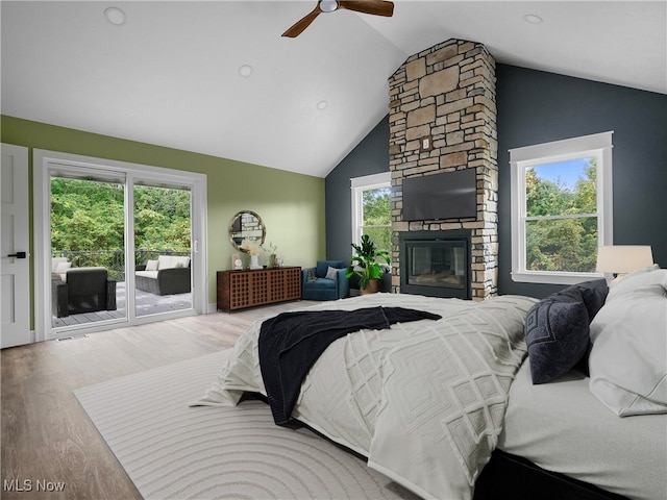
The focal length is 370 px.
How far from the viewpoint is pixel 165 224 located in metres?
5.38

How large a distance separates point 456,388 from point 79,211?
4.97 m

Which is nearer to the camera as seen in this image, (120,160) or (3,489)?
(3,489)

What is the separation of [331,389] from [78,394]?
2.09 metres

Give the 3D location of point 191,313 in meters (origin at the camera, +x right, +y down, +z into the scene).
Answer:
(-2.17, 0.96, 5.58)

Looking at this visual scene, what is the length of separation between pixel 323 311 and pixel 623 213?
3800 mm

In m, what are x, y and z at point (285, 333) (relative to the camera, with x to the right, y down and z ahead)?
(-0.28, 0.49, 2.13)

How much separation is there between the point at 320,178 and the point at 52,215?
15.0ft

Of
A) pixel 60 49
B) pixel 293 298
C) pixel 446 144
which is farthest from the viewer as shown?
pixel 293 298

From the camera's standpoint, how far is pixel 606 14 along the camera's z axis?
2773 millimetres

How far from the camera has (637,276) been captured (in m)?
1.90

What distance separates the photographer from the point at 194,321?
202 inches

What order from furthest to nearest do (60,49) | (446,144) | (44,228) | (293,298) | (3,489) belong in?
(293,298)
(446,144)
(44,228)
(60,49)
(3,489)

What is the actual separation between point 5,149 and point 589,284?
209 inches

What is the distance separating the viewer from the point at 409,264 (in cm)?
556

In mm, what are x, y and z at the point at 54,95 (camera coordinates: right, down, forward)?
(-2998, -1664, 3926)

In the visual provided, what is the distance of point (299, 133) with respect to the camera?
6031 millimetres

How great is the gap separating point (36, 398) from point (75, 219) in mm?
2683

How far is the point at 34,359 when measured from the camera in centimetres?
348

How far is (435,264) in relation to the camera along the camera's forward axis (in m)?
5.30

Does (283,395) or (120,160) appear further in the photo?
(120,160)

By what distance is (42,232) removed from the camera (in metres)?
4.14

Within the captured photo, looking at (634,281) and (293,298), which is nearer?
(634,281)
